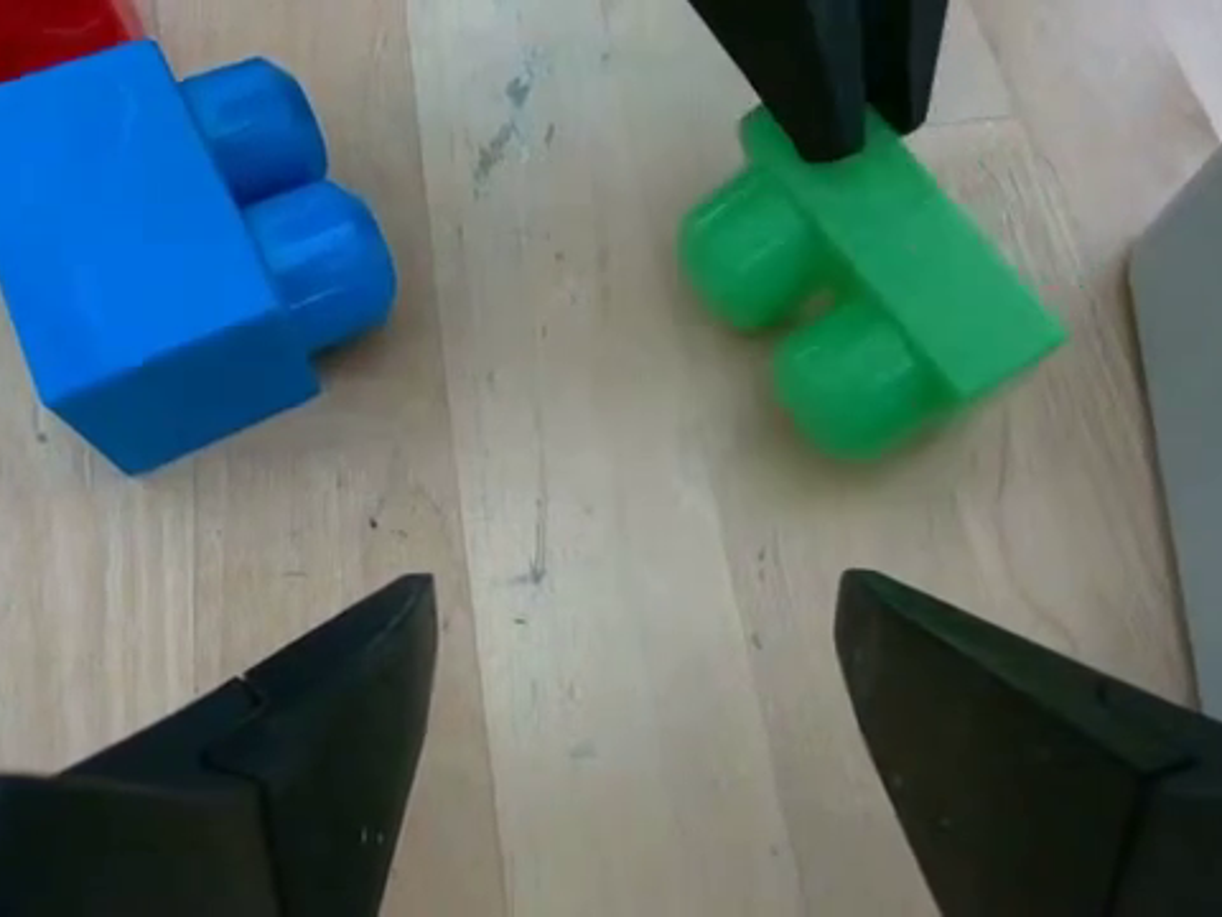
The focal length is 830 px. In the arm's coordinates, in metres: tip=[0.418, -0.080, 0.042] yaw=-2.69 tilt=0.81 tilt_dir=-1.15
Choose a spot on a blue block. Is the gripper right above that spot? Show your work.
Blue block: at (146, 243)
Where the gripper would land: (604, 664)
Gap right in the image ≈ -0.076 m
Gap up in the image ≈ 0.058 m
Image right, in the arm's axes = (cos(yaw), sin(yaw)) = (cos(-2.69), sin(-2.69)) = (-0.900, -0.436)
Image up, in the arm's axes = (-sin(yaw), cos(yaw)) = (0.436, -0.900)
Move = gap right * image right + gap up * image up = -0.076 * (-0.900, -0.436) + 0.058 * (0.436, -0.900) = (0.094, -0.019) m
Goal = tip + move = (0.418, -0.080) + (0.094, -0.019) = (0.512, -0.099) m
Distance to move = sqrt(0.094^2 + (-0.019)^2) = 0.096 m
Lined up (within 0.02 m)? 0.096 >= 0.02, so no
